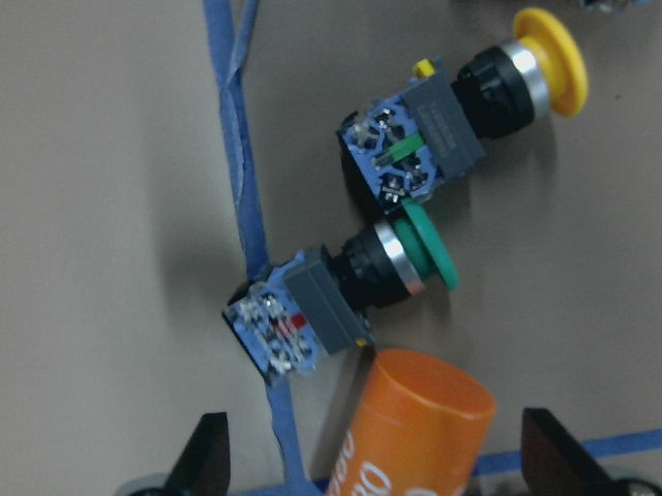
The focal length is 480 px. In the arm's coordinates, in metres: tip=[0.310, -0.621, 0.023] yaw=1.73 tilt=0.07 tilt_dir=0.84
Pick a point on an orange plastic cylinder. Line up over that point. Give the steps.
Orange plastic cylinder: pixel (413, 423)
Spot straight below the gripper: (368, 411)
Gap right in the image ≈ 0.013 m
Gap up in the image ≈ 0.001 m
Image right, in the arm's axes = (cos(yaw), sin(yaw)) = (cos(1.73), sin(1.73)) = (-0.159, 0.987)
Image up, in the arm's axes = (-sin(yaw), cos(yaw)) = (-0.987, -0.159)
Move = gap right × image right + gap up × image up = 0.013 × (-0.159, 0.987) + 0.001 × (-0.987, -0.159) = (-0.003, 0.013) m
New position = tip + move = (0.310, -0.621) + (-0.003, 0.013) = (0.307, -0.608) m
Length of the move = √((-0.003)² + 0.013²) = 0.013 m
Lined up before moving (within 0.02 m)? 0.013 < 0.02, so yes
